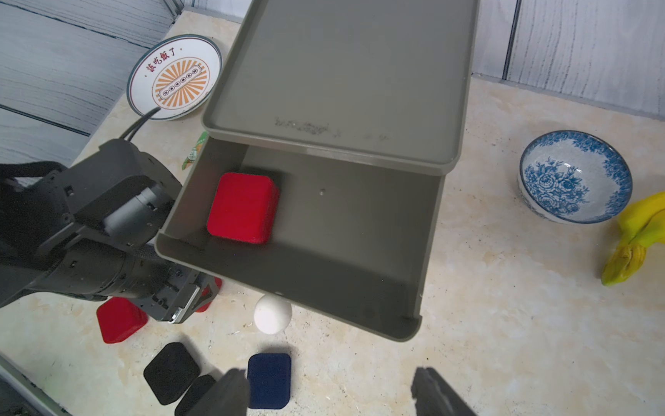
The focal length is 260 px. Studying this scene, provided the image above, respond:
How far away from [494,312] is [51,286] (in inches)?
17.40

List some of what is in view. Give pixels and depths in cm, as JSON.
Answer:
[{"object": "grey drawer", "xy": [425, 259], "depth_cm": 15.9}]

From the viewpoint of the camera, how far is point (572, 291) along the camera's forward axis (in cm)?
32.2

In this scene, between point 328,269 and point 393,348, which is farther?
point 393,348

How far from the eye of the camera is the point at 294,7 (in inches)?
9.82

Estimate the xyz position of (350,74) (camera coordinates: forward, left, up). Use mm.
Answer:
(215, -15, 100)

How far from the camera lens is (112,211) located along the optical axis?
190 mm

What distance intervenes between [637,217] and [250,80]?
0.458 meters

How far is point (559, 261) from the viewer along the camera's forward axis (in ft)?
1.103

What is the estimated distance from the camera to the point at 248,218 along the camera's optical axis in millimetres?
220

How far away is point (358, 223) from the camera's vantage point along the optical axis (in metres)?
0.228

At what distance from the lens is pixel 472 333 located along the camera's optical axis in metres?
0.320

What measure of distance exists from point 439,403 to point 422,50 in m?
0.224

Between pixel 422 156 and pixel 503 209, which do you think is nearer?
pixel 422 156

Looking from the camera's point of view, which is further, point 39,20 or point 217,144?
point 39,20

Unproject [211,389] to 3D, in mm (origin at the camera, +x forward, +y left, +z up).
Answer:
(76, 37, -52)

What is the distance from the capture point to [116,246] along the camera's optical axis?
0.208m

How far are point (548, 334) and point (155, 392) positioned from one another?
1.659ft
